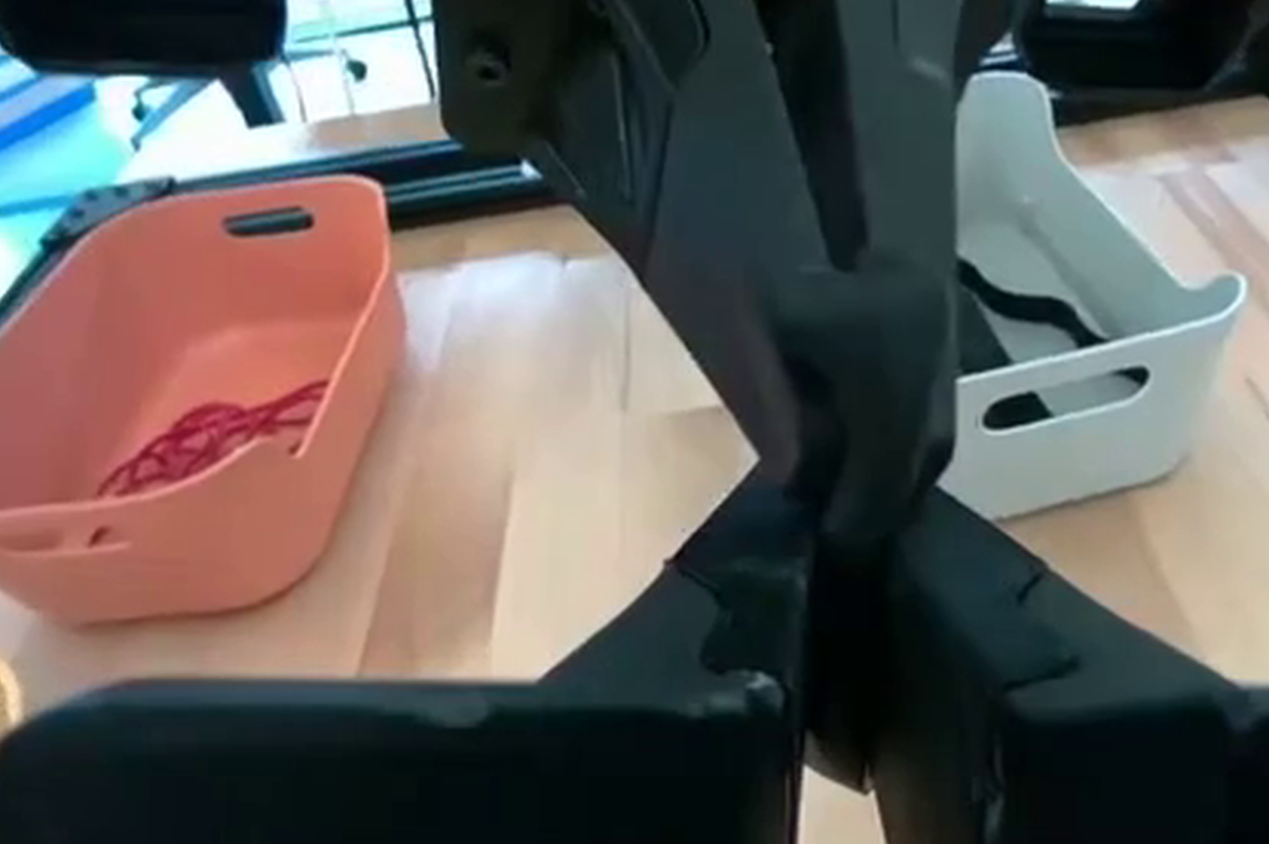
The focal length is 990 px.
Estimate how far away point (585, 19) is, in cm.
11.9
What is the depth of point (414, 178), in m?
0.603
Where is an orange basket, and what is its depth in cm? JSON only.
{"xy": [221, 301], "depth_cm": 50.1}
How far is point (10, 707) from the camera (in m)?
0.261
